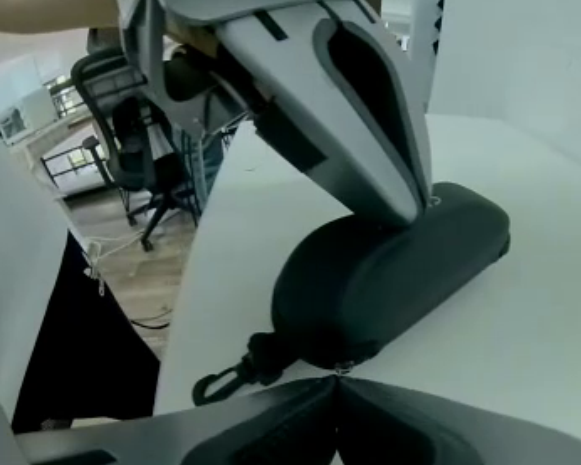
For the log: distance between the point at (350,304) and the point at (471,168)? (in inches) Answer: It's about 11.8in.
For the log: distance between the point at (170,391) and the point at (287,76)? (in inches) Answer: It's about 6.1in.
For the log: distance between the point at (484,208) and the point at (205,291)? (in inches) Answer: It's about 7.3in.
Looking at this photo, would you say the point at (484,208) is nearer to the camera than the point at (205,291)? Answer: Yes
For this image, determine the depth of the point at (471,168). (in inches) Answer: Roughly 10.8in.
does the camera sit more than 1.5in from the point at (350,304) Answer: Yes
Which of the point at (170,391) and the point at (287,76) is at the front, depth-wise? Answer: It looks like the point at (287,76) is nearer.
